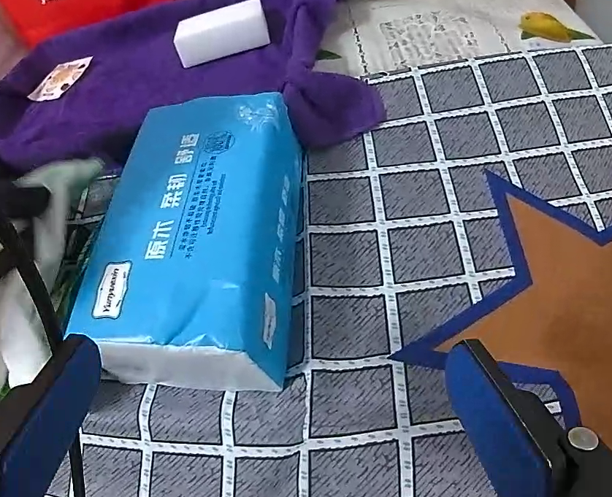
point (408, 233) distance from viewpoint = 24 cm.
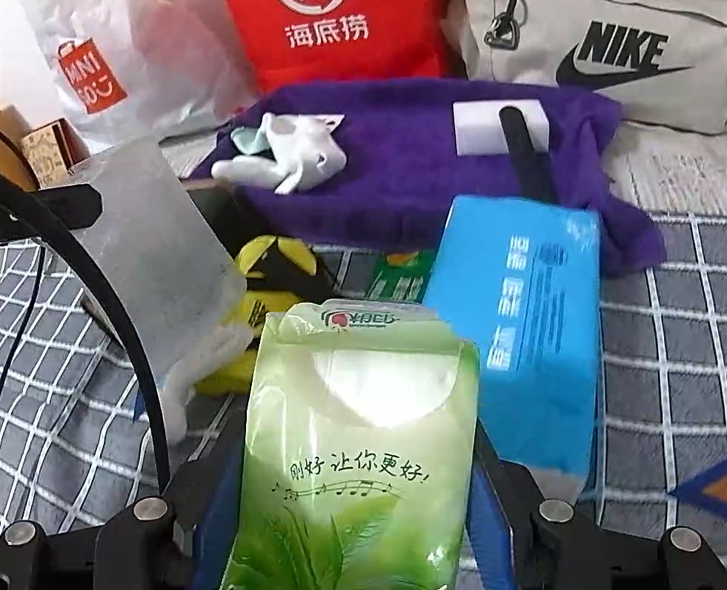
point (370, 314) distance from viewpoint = 11 cm.
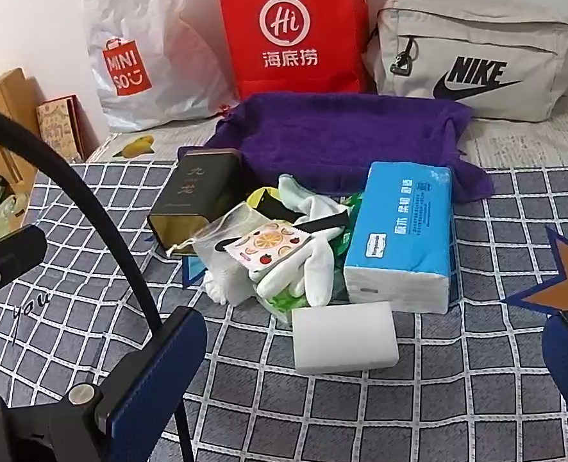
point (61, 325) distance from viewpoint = 40 cm.
